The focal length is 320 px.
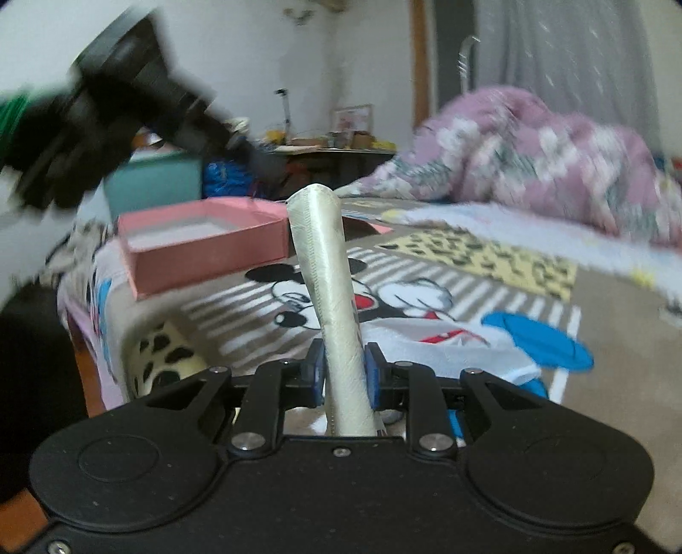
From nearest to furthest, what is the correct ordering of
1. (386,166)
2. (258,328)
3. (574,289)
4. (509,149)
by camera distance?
(258,328)
(574,289)
(509,149)
(386,166)

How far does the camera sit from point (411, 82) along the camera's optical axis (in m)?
1.908

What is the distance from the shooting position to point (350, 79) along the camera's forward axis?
2.208 m

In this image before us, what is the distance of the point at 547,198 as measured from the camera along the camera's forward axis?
0.810 metres

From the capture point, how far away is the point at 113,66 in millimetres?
119

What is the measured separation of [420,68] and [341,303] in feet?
7.501

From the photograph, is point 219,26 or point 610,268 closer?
point 610,268

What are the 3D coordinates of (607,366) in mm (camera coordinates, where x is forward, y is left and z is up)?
(193, -228, -78)

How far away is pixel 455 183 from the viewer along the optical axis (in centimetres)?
104.8

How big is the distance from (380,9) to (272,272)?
100.11 inches

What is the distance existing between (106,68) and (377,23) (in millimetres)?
2577

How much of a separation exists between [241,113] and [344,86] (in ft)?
3.111

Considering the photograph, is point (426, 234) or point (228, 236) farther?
point (426, 234)

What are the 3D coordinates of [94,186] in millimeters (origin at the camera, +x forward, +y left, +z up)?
(169, 177, 64)

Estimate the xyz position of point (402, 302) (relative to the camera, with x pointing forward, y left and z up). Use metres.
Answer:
(0.324, -0.062, -0.028)

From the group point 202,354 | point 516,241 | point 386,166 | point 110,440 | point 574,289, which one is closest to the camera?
point 110,440

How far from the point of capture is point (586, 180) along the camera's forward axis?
693mm

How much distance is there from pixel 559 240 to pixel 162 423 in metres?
0.723

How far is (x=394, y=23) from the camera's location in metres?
1.802

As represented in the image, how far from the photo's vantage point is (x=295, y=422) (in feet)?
0.592

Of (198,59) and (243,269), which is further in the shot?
(198,59)

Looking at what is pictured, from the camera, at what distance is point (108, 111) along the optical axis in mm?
145

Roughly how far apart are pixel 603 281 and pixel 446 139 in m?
0.793
